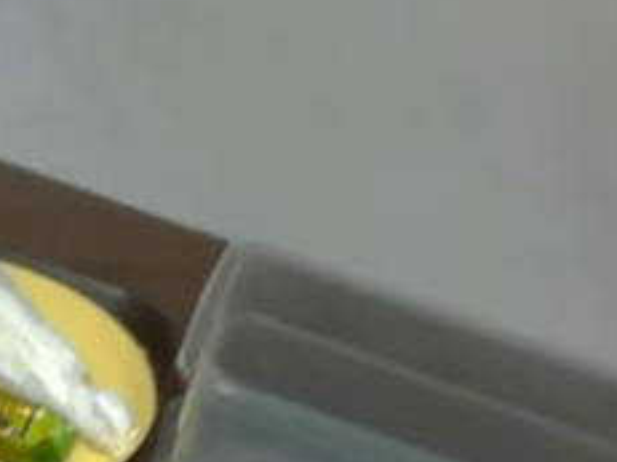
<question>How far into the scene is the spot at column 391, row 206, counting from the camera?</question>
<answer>61.1 cm</answer>
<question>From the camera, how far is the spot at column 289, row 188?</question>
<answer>61.3 cm</answer>
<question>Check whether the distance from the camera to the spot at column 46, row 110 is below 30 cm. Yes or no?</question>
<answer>no</answer>
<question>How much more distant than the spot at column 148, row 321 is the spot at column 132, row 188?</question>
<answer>13.7 cm</answer>
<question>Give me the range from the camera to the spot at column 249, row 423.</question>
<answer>26.9 cm</answer>
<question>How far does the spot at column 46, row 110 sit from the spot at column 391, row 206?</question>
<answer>25.2 cm</answer>
